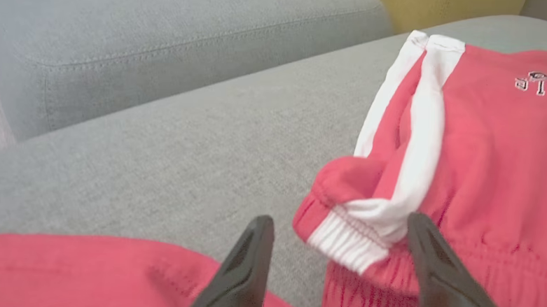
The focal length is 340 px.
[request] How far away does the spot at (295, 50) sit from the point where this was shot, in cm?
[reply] around 50.5 cm
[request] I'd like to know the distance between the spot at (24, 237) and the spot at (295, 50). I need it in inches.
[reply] around 16.4 in
